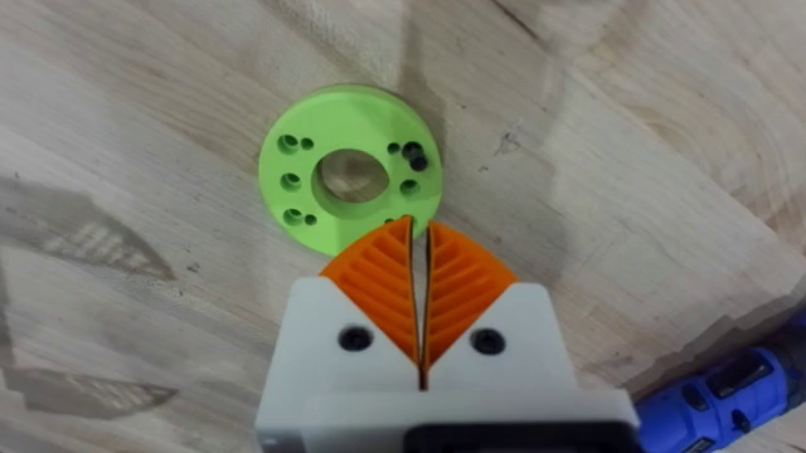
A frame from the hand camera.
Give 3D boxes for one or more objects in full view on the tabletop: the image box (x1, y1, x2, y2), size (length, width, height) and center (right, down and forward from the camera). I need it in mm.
- green round plastic flange: [259, 86, 442, 255]; [86, 78, 20]; [-26, -30, 227] mm

